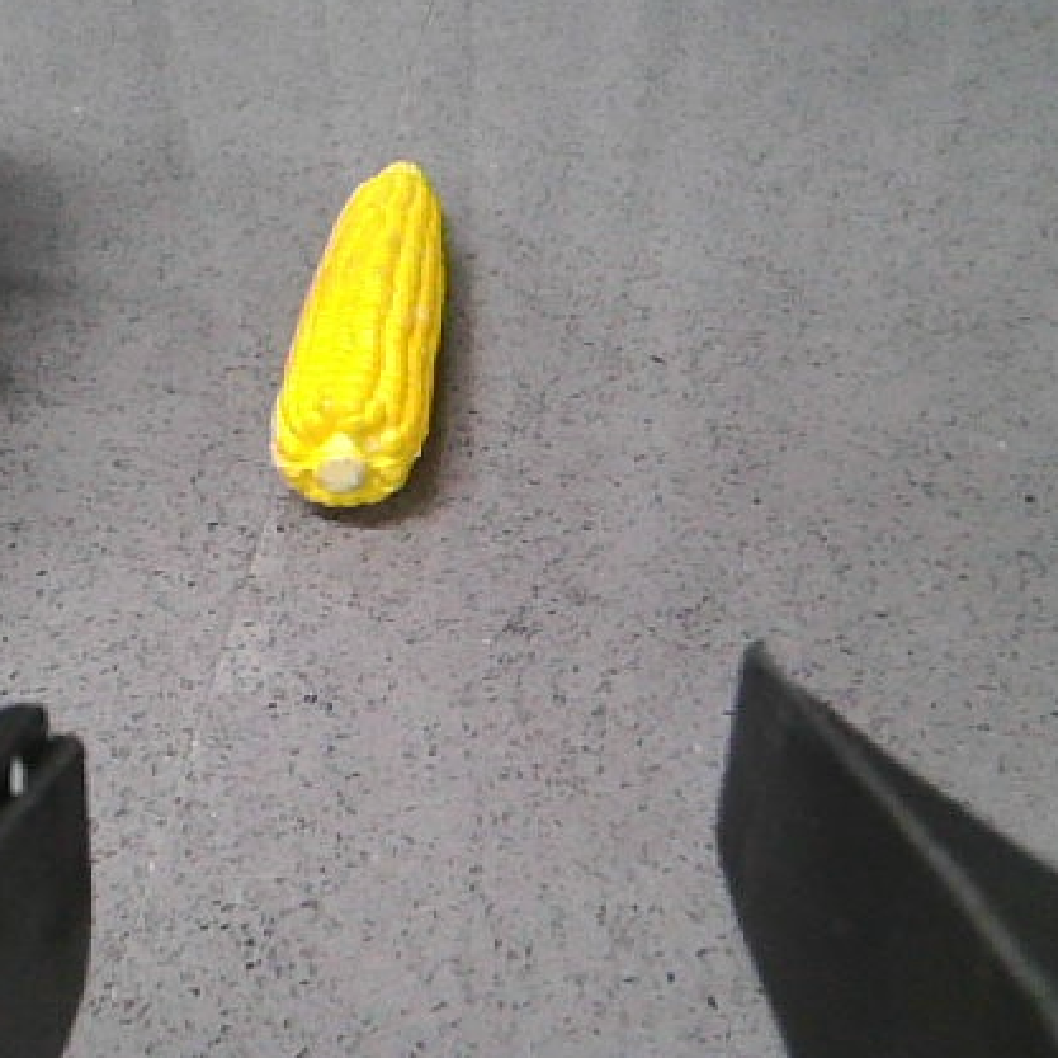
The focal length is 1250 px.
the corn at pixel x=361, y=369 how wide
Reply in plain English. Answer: The true width of the corn at pixel x=361, y=369 is 46 millimetres.
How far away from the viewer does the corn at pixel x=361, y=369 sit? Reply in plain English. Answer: In camera coordinates, the corn at pixel x=361, y=369 has a depth of 380 millimetres.
